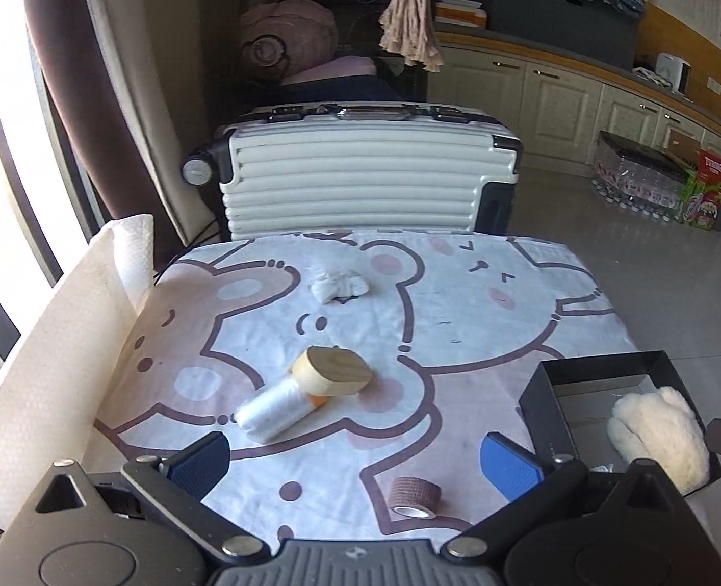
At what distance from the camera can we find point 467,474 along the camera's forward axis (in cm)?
32.0

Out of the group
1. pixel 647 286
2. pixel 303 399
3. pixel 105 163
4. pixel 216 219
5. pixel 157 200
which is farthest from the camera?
pixel 647 286

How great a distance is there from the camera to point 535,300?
51.4cm

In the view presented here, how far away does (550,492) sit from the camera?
0.234ft

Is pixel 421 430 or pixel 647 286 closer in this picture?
pixel 421 430

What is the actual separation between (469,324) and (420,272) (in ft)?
0.390

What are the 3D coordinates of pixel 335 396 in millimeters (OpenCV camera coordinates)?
(-27, 109, 391)

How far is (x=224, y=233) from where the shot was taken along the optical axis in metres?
0.658

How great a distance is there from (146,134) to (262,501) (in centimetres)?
49.7

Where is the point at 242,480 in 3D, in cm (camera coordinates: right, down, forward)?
(-11.2, 17.4, 31.7)

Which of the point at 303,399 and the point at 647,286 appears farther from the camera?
the point at 647,286

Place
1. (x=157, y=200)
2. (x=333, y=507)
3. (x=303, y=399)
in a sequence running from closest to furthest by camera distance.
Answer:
(x=333, y=507)
(x=303, y=399)
(x=157, y=200)

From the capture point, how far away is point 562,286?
540mm

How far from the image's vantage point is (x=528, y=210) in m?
1.116

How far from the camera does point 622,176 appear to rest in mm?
1144

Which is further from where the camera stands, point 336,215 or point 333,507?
point 336,215

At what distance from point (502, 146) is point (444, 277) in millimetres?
233

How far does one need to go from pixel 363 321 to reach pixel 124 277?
0.355 meters

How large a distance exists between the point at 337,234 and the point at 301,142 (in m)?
0.162

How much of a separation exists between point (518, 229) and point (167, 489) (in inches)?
43.12

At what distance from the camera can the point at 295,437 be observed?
35.3 cm

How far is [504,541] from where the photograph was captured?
56 mm

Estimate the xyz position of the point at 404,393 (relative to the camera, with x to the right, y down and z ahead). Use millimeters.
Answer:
(47, 107, 393)
